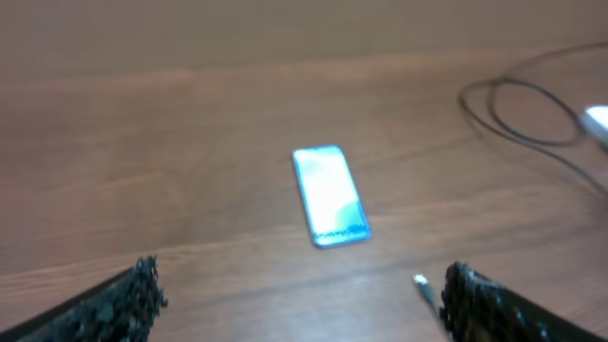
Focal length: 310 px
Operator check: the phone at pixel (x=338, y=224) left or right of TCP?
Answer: Right, as far as I can tell.
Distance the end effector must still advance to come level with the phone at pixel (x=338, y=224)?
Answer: 265 millimetres more.
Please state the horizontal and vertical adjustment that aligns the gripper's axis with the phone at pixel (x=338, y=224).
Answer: Move 45 millimetres to the right and 170 millimetres down.
